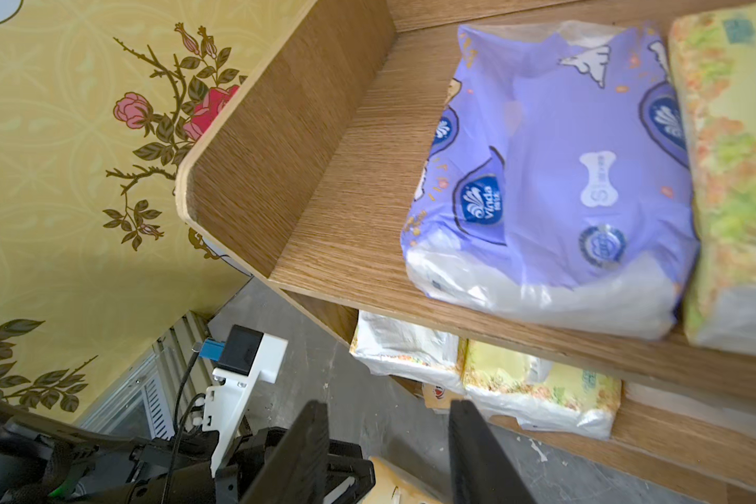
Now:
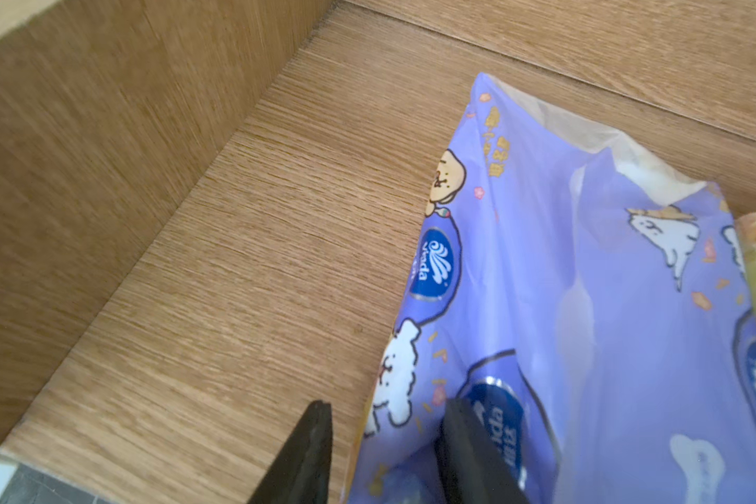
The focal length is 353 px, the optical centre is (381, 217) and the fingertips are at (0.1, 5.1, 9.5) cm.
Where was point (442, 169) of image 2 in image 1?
[449, 89]
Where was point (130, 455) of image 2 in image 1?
[317, 273]
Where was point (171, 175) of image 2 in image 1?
[316, 153]
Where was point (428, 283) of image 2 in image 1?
[435, 139]
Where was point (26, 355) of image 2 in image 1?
[271, 234]
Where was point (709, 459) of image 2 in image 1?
[605, 157]
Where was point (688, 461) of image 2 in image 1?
[591, 162]
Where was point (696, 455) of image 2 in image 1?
[597, 158]
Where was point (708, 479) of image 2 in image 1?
[603, 166]
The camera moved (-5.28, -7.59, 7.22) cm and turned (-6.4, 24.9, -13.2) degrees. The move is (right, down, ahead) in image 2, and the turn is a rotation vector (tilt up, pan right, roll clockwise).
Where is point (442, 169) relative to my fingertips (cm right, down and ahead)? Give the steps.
Match in image 1: (449, 89)
Lens distortion: small, but non-square pixels can throw off triangulation
Estimated depth ≈ 12.2 cm
Right of the camera ≈ 2.1 cm
Down from the camera ≈ -1.5 cm
Offset = (right, down, depth) - fingertips = (2.1, -1.5, 12.2) - (0.1, 5.1, 9.5) = (2.0, -6.6, 2.7) cm
Would the fingertips close on that exact spot? no
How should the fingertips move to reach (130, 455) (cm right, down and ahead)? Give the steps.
Match in image 1: (317, 273)
Lens distortion: small
Without the rotation = (317, 273) rotated by (6.4, -24.9, 13.2) degrees = (126, 201)
Disparity in y = 201 - 455 = -254 px
Pixels from centre = 201 - 217 = -16 px
Depth = (focal length × move down - pixels from centre × move ahead) / disparity = (353 × (-7.59) - (-16) × 7.22) / (-254) = (-2679.27 - (-115.52)) / (-254) = -2563.75 / (-254) = 10.1 cm
Right of the camera ≈ -7.2 cm
Down from the camera ≈ 6.4 cm
Offset = (right, down, depth) - fingertips = (-7.2, 6.4, 10.1) - (0.1, 5.1, 9.5) = (-7.3, 1.3, 0.6) cm
Would the fingertips close on that exact spot? no
